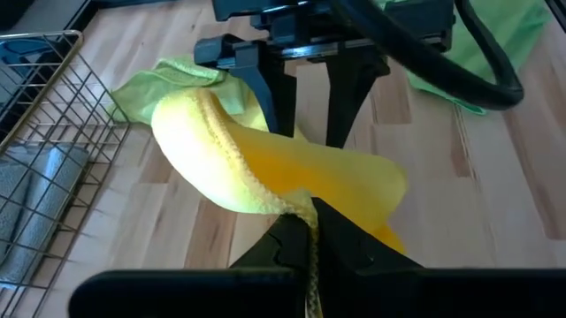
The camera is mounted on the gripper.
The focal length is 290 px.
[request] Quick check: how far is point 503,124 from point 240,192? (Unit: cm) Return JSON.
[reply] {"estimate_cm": 30.7}
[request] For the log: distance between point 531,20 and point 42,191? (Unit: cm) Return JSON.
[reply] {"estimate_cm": 61.0}
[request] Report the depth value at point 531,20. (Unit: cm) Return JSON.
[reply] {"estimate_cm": 35.1}
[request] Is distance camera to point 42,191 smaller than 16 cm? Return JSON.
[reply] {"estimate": false}
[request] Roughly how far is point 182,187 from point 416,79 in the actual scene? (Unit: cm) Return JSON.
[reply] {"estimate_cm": 29.4}
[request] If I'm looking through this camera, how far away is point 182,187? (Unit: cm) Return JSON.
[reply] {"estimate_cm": 31.7}
